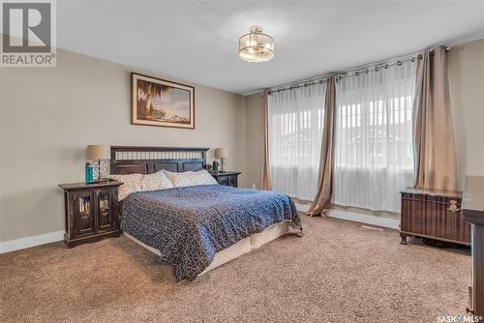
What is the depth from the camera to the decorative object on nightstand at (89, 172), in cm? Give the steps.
Edges: (88, 162), (88, 183)
Real size parallel to the image plane ≈ 30.0 cm
Size in the image = 183 − 162 = 21 px
Focal length ≈ 240 px
Distance from the camera = focal length × real size / size in the image = 240 × 30.0 / 21 = 342.9 cm
